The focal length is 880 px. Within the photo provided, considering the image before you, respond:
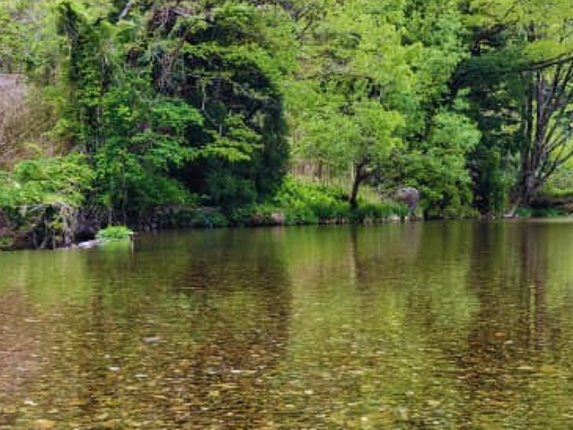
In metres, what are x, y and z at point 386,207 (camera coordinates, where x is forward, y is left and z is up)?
(27.00, -3.09, 0.22)

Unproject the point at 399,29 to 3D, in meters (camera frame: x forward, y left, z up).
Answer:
(26.58, -3.44, 5.65)

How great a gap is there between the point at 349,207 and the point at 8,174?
1257 cm

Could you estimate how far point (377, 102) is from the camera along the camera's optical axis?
2437 cm

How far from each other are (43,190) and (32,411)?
12.1 meters

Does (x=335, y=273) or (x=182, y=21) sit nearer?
(x=335, y=273)

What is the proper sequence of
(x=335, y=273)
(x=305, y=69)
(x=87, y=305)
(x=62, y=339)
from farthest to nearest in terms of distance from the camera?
(x=305, y=69), (x=335, y=273), (x=87, y=305), (x=62, y=339)

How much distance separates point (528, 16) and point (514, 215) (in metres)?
7.21

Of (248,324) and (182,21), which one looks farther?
(182,21)

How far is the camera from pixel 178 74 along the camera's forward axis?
20.5 meters

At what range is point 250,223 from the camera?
74.7 feet

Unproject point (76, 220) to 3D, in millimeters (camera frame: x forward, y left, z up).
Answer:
(16589, 3949, -101)

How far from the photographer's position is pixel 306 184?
2605 centimetres

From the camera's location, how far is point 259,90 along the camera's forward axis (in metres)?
22.5

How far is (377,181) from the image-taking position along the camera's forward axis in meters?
28.5

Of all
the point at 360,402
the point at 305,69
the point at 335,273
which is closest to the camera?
the point at 360,402

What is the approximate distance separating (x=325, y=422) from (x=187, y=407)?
0.68m

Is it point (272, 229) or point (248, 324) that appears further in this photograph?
point (272, 229)

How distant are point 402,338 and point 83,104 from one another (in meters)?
14.1

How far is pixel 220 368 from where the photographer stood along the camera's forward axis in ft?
15.9

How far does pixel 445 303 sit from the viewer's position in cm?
752

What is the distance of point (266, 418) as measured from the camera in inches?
149

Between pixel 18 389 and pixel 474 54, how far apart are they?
29.1m
